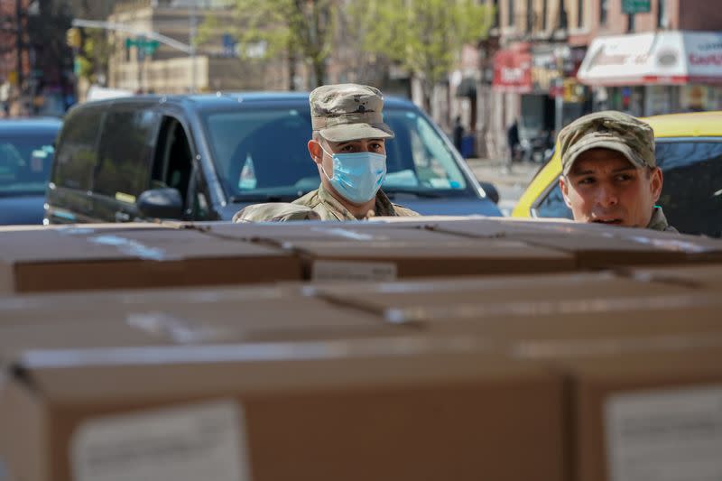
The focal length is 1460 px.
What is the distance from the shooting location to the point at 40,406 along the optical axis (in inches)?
60.1

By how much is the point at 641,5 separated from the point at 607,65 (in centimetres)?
315

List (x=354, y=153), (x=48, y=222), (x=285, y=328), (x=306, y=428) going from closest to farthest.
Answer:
(x=306, y=428) → (x=285, y=328) → (x=354, y=153) → (x=48, y=222)

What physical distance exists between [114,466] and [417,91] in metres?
59.5

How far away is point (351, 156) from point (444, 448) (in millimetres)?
3713

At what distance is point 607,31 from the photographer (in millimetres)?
44312

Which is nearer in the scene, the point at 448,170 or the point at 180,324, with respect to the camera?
the point at 180,324

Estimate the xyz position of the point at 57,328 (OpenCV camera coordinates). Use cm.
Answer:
(-40, 12, 192)

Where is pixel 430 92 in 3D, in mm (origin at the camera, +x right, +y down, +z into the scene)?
(2350, -5038, 49562)

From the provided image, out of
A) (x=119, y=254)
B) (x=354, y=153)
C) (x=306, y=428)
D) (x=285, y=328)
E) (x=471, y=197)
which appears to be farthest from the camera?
(x=471, y=197)

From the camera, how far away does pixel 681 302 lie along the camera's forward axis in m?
2.18

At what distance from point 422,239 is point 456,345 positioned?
111 cm

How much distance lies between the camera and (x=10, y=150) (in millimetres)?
12945

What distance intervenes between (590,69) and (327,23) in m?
13.1

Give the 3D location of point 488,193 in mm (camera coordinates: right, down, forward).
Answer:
(697, -256, 7945)

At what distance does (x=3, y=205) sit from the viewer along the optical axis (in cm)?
1184

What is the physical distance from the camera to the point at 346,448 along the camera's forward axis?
165 centimetres

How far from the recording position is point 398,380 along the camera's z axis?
5.43ft

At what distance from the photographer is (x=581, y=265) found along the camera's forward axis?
268 cm

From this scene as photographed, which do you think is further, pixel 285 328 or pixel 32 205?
pixel 32 205

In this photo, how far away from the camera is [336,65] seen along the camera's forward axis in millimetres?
62469

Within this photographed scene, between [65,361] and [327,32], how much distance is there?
167 feet
